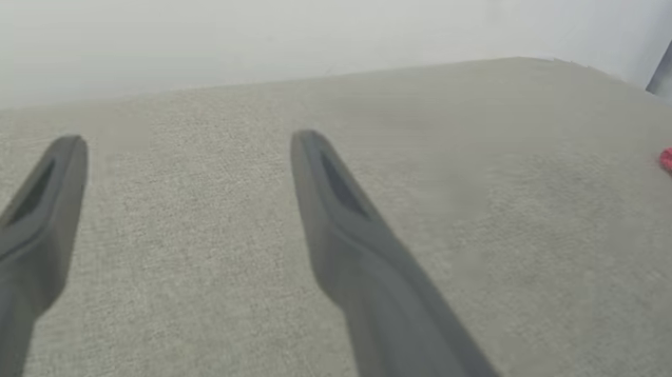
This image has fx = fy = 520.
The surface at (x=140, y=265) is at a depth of 26 cm.
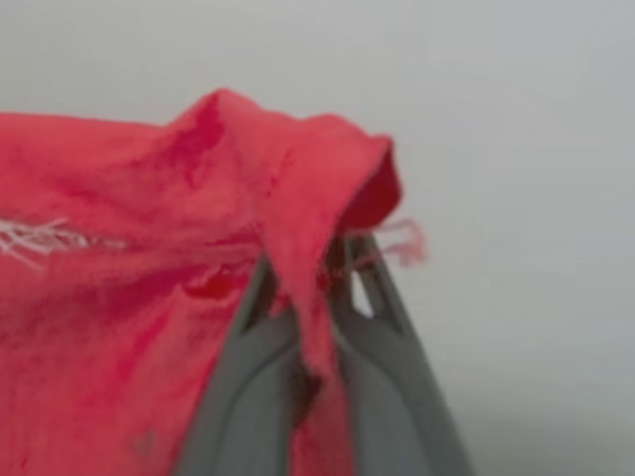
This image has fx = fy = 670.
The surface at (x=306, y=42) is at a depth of 43 cm.
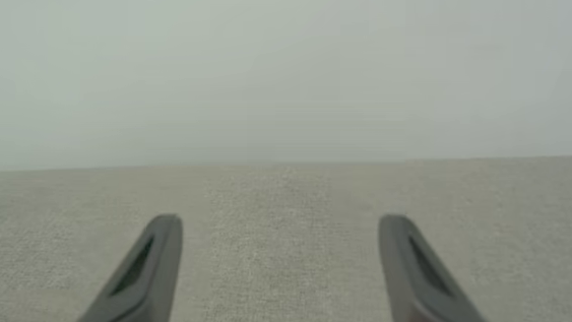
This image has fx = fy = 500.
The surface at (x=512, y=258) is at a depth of 35 cm.
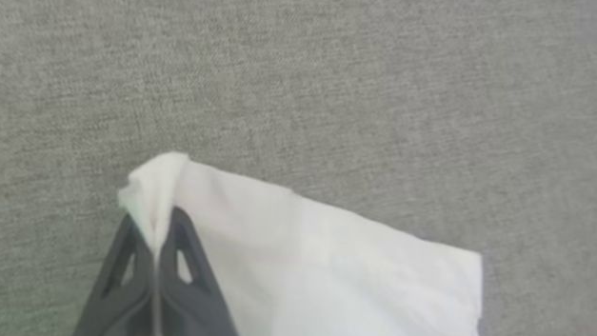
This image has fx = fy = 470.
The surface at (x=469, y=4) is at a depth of 20 cm.
